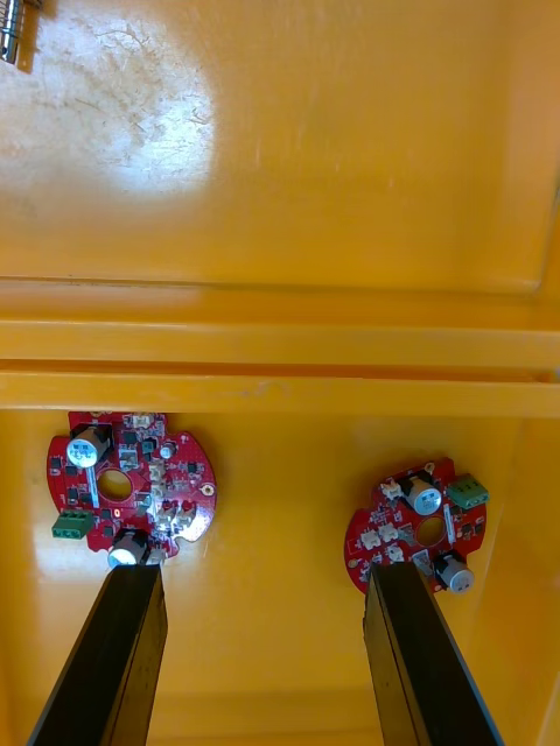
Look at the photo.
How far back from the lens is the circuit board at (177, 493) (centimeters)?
23.7 centimeters.

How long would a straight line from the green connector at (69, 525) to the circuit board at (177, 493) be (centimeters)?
6.0 centimeters.

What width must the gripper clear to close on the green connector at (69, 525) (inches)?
0.8 inches.

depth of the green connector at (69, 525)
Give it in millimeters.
239 millimeters.

